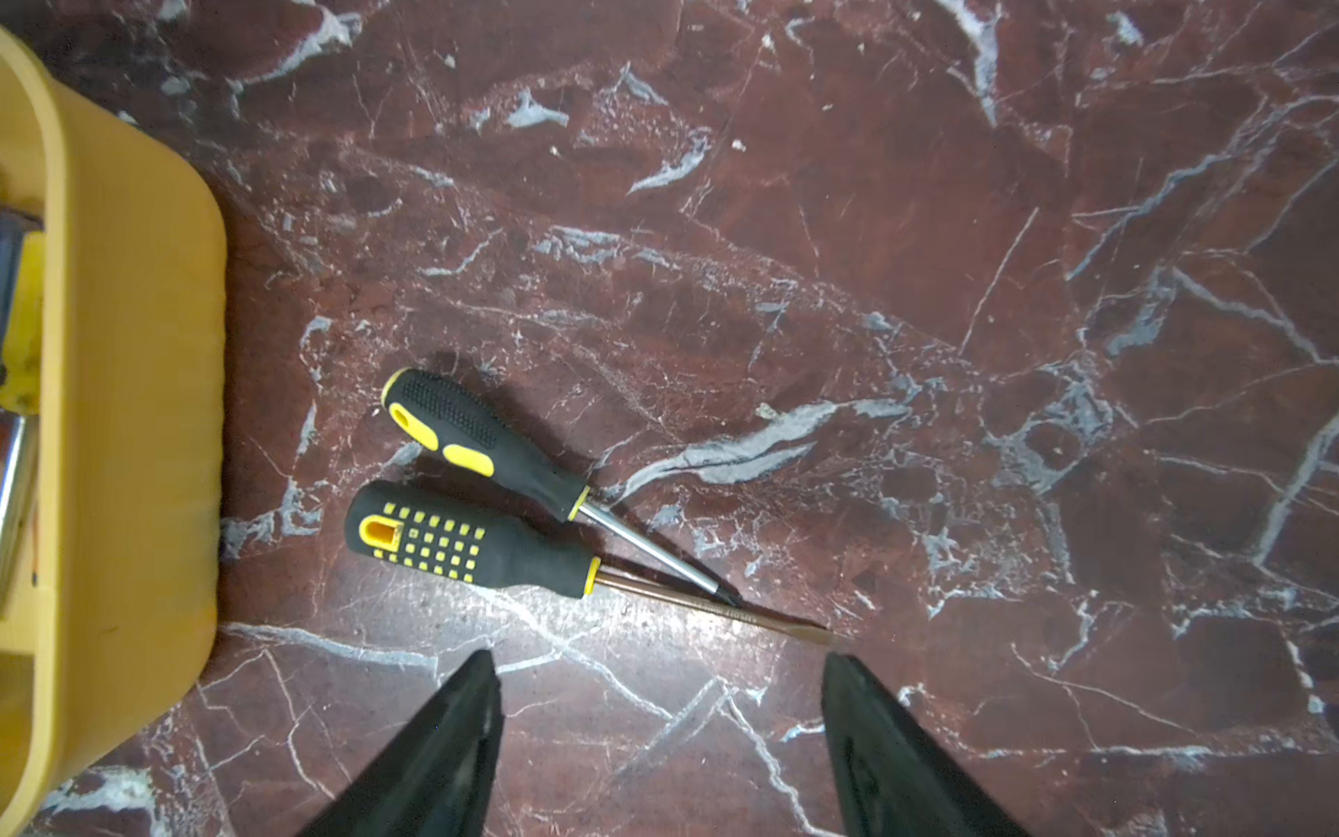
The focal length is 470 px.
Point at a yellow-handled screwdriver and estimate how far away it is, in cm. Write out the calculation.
Position in the image: (448, 538)
Opposite edges: (349, 511), (831, 641)
Span in the image = sqrt((831 - 349)^2 + (641 - 511)^2) = 499 px
True span ≈ 19.1 cm
Depth = focal length * true span / span in the image = 470 * 19.1 / 499 = 18.0 cm
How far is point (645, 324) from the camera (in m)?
0.193
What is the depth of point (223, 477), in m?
0.202
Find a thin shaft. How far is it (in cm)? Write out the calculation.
Position in the image: (806, 632)
Opposite edges: (596, 575), (833, 639)
Span in the image = sqrt((833 - 596)^2 + (639 - 575)^2) = 245 px
True span ≈ 9.8 cm
Depth = focal length * true span / span in the image = 470 * 9.8 / 245 = 18.8 cm
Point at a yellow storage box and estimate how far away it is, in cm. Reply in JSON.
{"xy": [109, 612], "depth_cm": 15.0}
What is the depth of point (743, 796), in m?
0.192
